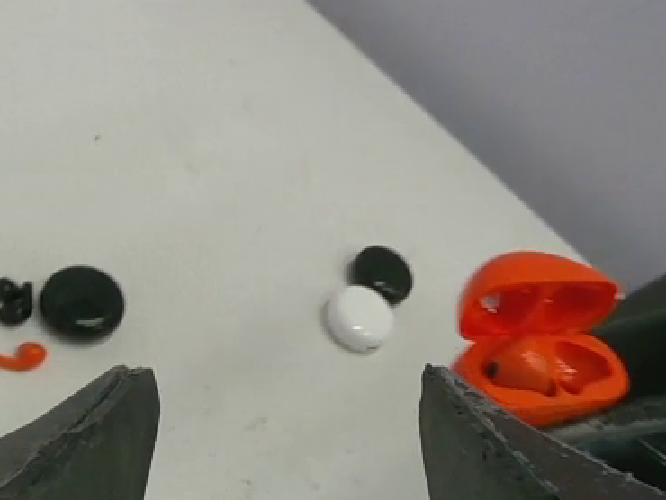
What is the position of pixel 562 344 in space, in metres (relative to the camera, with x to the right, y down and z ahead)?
(0.059, 0.025, 0.186)

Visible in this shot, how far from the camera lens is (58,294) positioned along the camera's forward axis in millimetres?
396

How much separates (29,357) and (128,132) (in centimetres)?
21.2

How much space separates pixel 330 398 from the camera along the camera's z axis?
1.505 ft

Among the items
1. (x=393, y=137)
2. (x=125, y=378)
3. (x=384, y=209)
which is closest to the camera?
(x=125, y=378)

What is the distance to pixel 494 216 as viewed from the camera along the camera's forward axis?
26.45 inches

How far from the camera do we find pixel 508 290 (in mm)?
180

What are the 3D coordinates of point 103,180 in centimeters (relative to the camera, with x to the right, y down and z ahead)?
(-16.0, -4.8, 48.6)

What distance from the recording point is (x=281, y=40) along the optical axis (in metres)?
0.70

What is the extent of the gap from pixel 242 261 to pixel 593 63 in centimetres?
39.2

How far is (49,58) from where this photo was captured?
0.54m

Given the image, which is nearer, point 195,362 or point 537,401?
point 537,401

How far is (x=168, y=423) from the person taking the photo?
0.40 metres

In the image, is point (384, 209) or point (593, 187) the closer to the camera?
point (384, 209)

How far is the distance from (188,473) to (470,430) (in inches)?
12.20

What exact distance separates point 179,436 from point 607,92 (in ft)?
1.67

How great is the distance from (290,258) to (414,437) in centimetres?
15.6

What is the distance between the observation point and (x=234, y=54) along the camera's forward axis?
0.65 metres

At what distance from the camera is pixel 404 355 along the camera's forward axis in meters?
0.51

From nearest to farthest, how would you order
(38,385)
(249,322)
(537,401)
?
(537,401), (38,385), (249,322)

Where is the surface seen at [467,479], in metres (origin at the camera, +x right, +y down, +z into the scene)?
(0.020, 0.035, 0.107)

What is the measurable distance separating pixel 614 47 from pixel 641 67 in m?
0.03

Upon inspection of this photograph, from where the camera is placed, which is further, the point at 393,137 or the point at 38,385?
the point at 393,137
